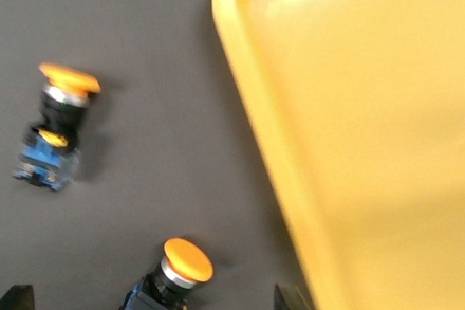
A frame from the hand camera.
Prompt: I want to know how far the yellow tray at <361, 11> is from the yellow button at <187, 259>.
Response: Roughly 20.4 cm

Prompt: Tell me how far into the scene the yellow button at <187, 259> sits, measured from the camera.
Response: Roughly 28.0 cm

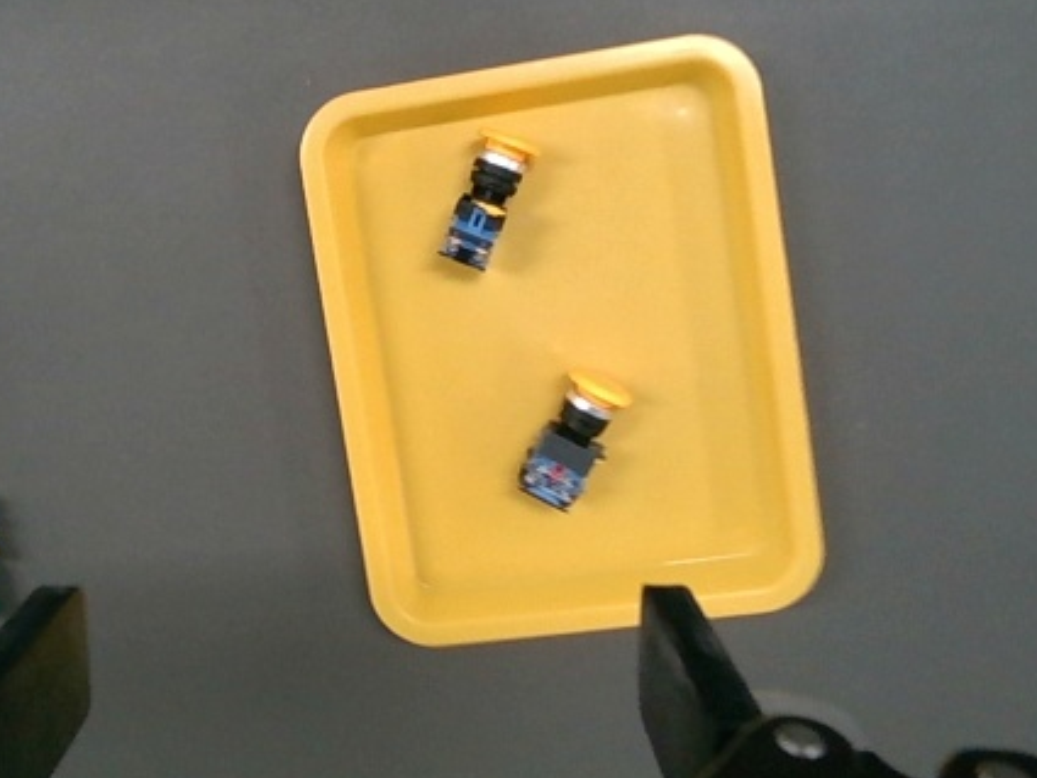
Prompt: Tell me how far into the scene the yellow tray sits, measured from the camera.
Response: Roughly 56.4 cm

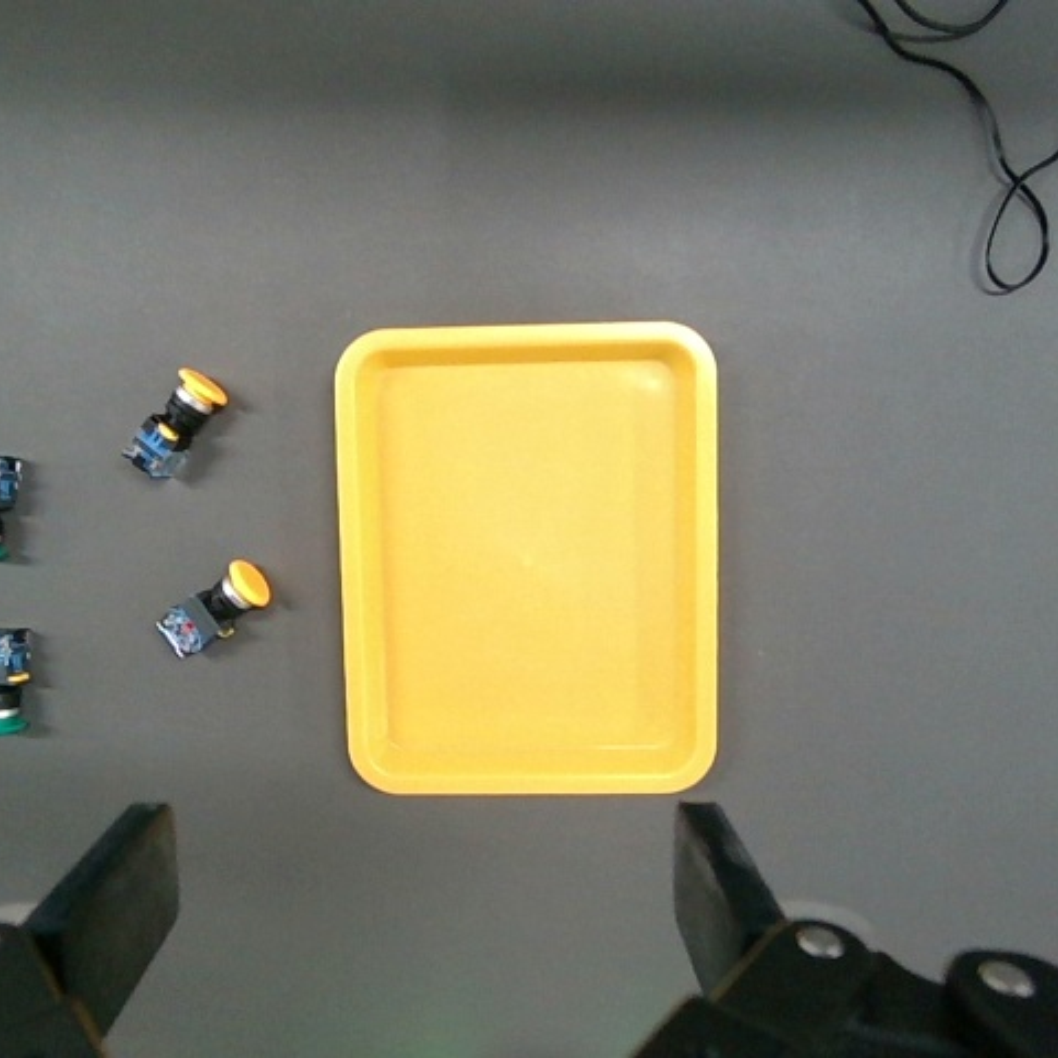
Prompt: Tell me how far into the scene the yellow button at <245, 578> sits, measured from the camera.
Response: Roughly 62.1 cm

